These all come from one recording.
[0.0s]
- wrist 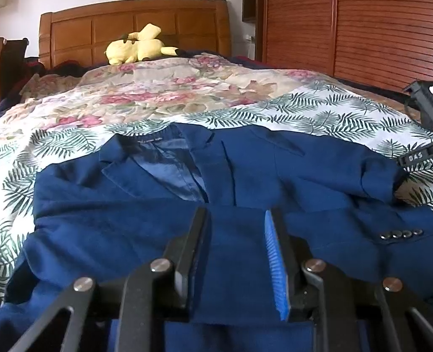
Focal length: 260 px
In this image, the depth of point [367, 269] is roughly one hundred eighty-eight millimetres.
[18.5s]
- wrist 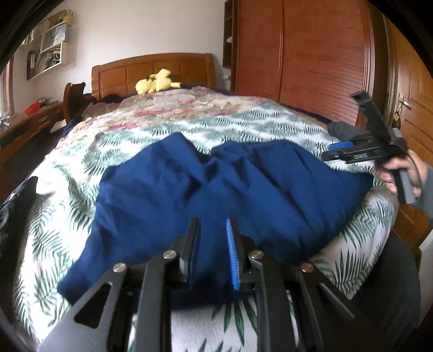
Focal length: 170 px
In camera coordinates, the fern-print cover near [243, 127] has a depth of six hundred thirty-four millimetres.
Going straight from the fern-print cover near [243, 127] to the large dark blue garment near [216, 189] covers four hundred forty-eight millimetres.
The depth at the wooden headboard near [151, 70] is one thousand four hundred seventy-two millimetres.
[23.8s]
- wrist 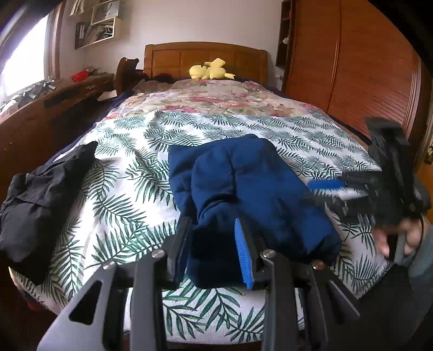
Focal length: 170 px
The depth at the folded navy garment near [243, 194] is two hundred twenty-nine millimetres.
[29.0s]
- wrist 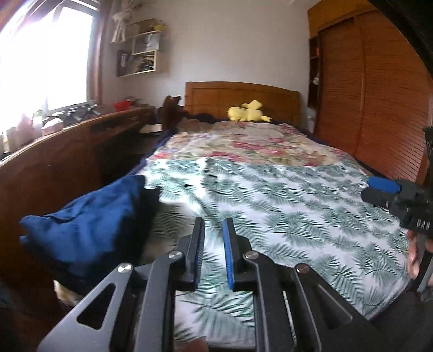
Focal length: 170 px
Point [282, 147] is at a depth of one thousand one hundred eighty-two millimetres.
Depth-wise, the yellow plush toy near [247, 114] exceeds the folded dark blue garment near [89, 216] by one thousand four hundred forty-four millimetres.
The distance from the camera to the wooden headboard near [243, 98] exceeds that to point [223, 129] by two hundred forty-eight millimetres.
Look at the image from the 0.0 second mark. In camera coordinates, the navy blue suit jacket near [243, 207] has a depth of three hundred twelve millimetres.
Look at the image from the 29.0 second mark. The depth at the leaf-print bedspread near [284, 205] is five hundred twenty millimetres.
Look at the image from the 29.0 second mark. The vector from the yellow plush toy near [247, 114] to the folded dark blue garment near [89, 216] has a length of one thousand seven hundred eighty-four millimetres.
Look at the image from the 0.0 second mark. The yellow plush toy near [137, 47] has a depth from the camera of one thousand four hundred seventy-nine millimetres.
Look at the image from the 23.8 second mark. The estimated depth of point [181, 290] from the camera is one hundred fifty-nine millimetres.
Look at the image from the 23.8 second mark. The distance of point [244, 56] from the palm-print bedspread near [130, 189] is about two thousand forty-seven millimetres.
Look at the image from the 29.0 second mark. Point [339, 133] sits one thousand two hundred seventeen millimetres from the camera.
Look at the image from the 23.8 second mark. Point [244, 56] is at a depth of one thousand five hundred seventy-seven millimetres.
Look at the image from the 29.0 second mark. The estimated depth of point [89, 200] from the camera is three hundred thirty-nine millimetres.
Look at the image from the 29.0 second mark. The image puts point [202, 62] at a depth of one thousand seven hundred twelve millimetres.
